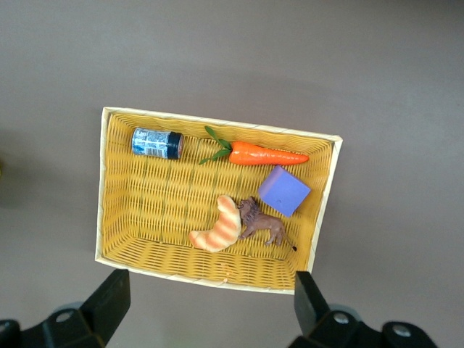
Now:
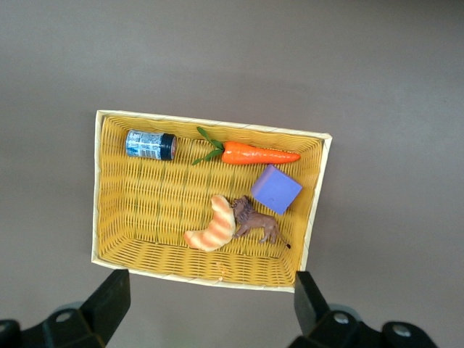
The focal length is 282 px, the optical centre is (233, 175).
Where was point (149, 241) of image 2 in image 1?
[153, 240]
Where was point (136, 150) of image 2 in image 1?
[142, 148]
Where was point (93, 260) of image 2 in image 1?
[96, 259]
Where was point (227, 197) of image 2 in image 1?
[233, 198]
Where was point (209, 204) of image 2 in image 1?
[215, 204]
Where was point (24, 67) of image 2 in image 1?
[29, 61]
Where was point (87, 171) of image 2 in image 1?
[92, 168]
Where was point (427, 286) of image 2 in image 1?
[433, 291]
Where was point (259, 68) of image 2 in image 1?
[269, 67]
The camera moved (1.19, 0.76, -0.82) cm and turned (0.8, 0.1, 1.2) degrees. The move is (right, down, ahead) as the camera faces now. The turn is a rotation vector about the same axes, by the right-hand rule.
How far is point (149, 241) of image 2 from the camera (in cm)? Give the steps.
Match in image 1: (153, 240)
Lens distortion: small
Corrected for the turn = (153, 240) rotated by (-0.8, -0.1, -1.2) degrees = (154, 246)
Parallax in x = 154 - 149 = 5 px, too small to triangulate
Depth ≈ 56.4 cm
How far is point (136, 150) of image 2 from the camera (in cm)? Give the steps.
Match in image 1: (142, 148)
Lens distortion: small
Corrected for the turn = (142, 148) rotated by (-0.8, -0.1, -1.2) degrees = (141, 154)
Parallax in x = 141 - 136 = 5 px, too small to triangulate
Depth ≈ 47.9 cm
